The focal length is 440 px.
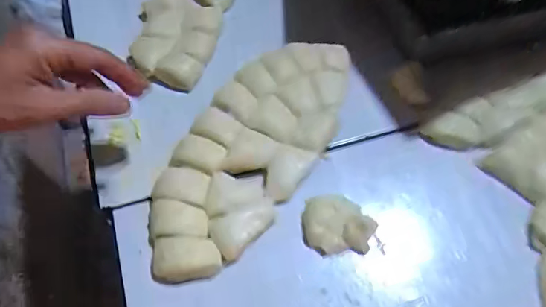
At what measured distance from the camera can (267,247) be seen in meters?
0.38

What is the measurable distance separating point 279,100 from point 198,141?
0.291 feet

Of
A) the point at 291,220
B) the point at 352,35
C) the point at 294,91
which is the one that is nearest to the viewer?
the point at 291,220

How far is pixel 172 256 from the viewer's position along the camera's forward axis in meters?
0.36

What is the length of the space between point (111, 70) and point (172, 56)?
11.5 centimetres

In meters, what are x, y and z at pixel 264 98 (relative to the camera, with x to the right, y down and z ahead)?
(-0.008, -0.054, 0.434)

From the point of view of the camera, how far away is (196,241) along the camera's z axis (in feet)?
1.20

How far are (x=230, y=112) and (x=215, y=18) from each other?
0.408 feet

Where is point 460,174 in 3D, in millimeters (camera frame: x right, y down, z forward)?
(179, 20, 416)

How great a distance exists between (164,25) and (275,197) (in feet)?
0.76

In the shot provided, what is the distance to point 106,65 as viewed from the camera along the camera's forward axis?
34.5 centimetres

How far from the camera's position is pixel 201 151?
0.41 metres

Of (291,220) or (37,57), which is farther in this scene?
(291,220)

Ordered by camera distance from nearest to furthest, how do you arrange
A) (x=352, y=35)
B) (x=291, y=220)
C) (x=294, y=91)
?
(x=291, y=220)
(x=294, y=91)
(x=352, y=35)

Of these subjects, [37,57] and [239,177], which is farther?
[239,177]

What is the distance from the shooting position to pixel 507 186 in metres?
0.41

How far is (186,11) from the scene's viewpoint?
0.49 m

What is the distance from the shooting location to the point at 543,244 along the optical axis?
1.249 ft

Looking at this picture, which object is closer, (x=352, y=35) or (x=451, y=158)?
(x=451, y=158)

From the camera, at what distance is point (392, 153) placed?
1.376 feet

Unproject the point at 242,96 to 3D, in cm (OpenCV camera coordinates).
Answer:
(-3.0, -5.6, 43.4)

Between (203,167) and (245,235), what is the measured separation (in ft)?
0.25

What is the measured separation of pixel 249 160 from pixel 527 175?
262 mm
